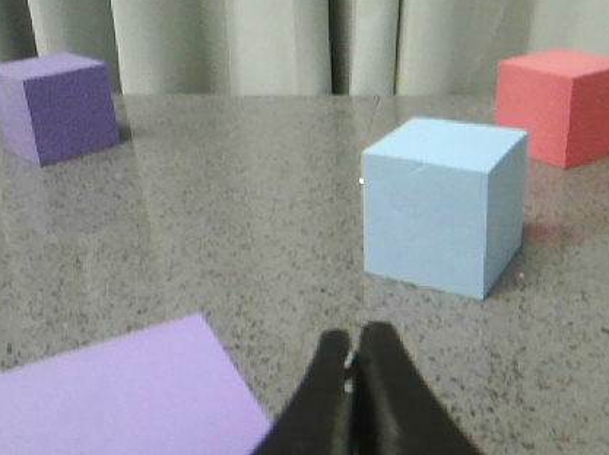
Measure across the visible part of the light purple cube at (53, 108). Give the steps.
Actual size ≈ 7.8 cm
Endpoints: (44, 57), (63, 160)
Apparent size = √((63 − 44)² + (160 − 57)²) = 105 px
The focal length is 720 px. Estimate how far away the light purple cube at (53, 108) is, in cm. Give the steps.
Distance = focal length × actual size ÷ apparent size = 720 × 7.8 ÷ 105 = 53.5 cm
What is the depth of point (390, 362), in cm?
9.9
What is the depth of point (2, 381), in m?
0.178
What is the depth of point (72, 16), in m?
0.672
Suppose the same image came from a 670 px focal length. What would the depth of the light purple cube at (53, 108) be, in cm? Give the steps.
Distance = focal length × actual size ÷ apparent size = 670 × 7.8 ÷ 105 = 49.8 cm
